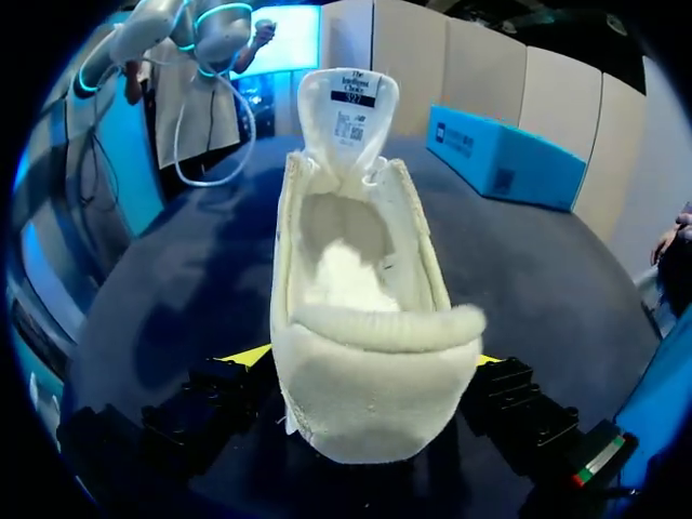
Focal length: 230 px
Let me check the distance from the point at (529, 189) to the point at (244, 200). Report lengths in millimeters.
Approximately 531 mm.
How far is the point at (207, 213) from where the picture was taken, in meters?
Approximately 0.306 m.
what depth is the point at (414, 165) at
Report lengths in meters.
Approximately 0.462 m.
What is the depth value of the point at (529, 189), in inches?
Approximately 13.7 in.
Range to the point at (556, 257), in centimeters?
Approximately 24.3 cm.
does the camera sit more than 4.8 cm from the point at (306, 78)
Yes.
